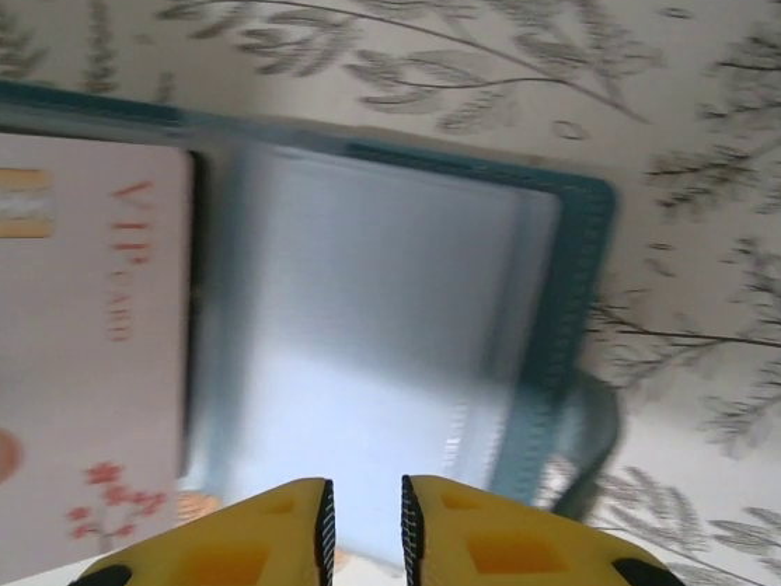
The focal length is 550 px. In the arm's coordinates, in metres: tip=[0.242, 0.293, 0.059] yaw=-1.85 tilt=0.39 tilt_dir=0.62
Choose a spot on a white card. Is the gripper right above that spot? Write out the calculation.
White card: at (46, 243)
Spot straight below the gripper: (412, 420)
Offset right in the image ≈ -0.055 m
Offset up in the image ≈ 0.043 m
Image right, in the arm's axes = (cos(yaw), sin(yaw)) = (cos(-1.85), sin(-1.85)) = (-0.276, -0.961)
Image up, in the arm's axes = (-sin(yaw), cos(yaw)) = (0.961, -0.276)
Move = offset right × image right + offset up × image up = -0.055 × (-0.276, -0.961) + 0.043 × (0.961, -0.276) = (0.057, 0.041) m
Target = tip + move = (0.242, 0.293) + (0.057, 0.041) = (0.299, 0.334) m
Distance to move = √(0.057² + 0.041²) = 0.070 m
Lined up (within 0.02 m)? 0.070 ≥ 0.02, so no
